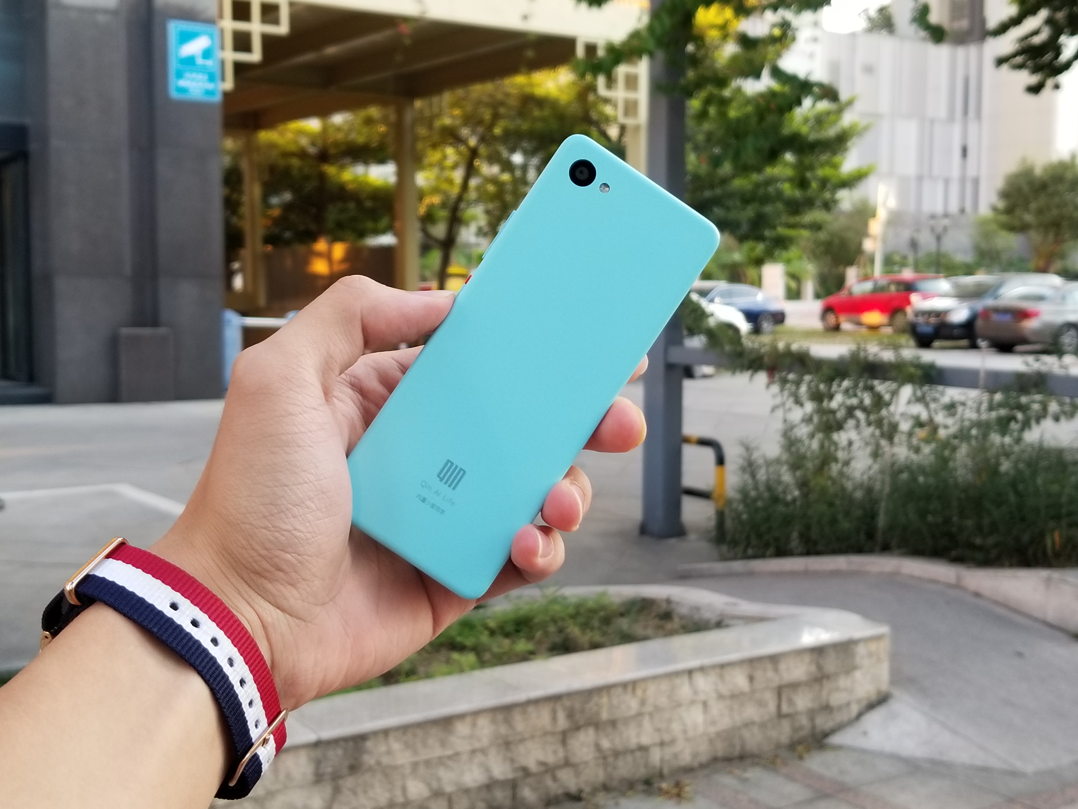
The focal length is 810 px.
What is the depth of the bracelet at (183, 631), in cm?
22.2
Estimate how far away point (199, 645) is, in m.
0.209
